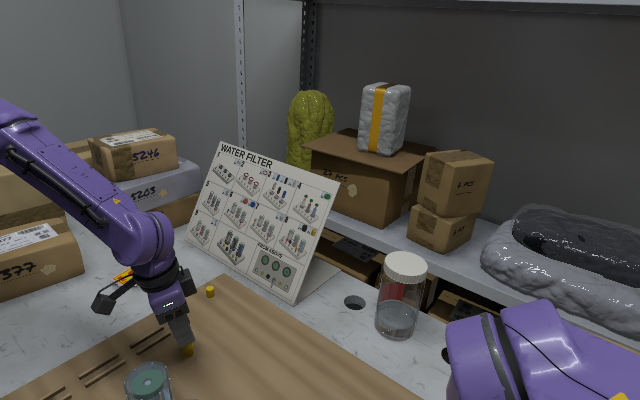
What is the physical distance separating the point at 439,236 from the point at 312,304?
1.096 ft

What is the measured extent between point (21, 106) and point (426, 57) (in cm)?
178.3

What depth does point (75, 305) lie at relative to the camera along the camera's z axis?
825 mm

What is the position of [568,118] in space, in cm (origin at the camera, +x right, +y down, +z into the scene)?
(58.3, -19.1, 88.6)

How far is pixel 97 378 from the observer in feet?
2.121

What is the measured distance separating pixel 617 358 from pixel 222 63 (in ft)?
5.340

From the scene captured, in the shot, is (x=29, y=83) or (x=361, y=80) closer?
(x=361, y=80)

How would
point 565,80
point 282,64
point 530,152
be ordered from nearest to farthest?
point 565,80 → point 530,152 → point 282,64

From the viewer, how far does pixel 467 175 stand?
82.8 centimetres

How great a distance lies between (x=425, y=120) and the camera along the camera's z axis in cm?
110.2

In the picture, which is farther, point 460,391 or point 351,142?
point 351,142

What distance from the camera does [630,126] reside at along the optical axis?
0.821 m

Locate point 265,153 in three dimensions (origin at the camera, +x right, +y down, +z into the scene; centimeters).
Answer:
(-22.7, -19.4, 157.1)

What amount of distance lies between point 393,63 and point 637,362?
1.066 metres

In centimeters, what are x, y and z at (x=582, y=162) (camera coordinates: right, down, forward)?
(62.3, -8.9, 89.6)

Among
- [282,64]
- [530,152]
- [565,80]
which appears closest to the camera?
[565,80]

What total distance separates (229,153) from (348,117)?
0.433 metres

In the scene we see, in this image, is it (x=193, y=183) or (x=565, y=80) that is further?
(x=193, y=183)

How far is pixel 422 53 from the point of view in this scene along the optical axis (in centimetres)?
104.7

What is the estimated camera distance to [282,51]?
1.349 metres

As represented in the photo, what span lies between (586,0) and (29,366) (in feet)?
3.618

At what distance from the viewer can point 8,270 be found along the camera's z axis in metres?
0.804

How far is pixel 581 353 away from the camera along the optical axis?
16.6 centimetres
